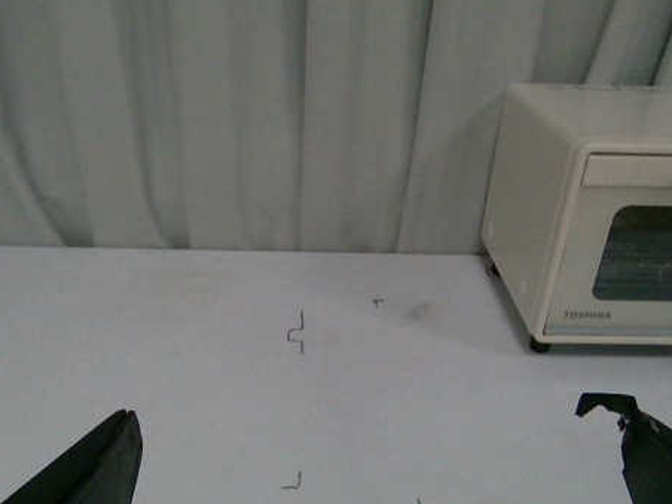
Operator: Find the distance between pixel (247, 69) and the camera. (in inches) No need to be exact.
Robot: Depth: 23 in.
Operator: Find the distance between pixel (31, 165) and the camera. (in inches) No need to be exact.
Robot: Depth: 25 in.
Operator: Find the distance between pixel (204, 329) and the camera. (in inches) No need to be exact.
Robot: Depth: 22 in.
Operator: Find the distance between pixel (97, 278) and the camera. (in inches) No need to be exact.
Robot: Depth: 25 in.
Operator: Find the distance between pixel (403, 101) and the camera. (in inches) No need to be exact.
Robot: Depth: 24 in.
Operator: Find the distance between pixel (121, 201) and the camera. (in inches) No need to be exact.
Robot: Depth: 26 in.
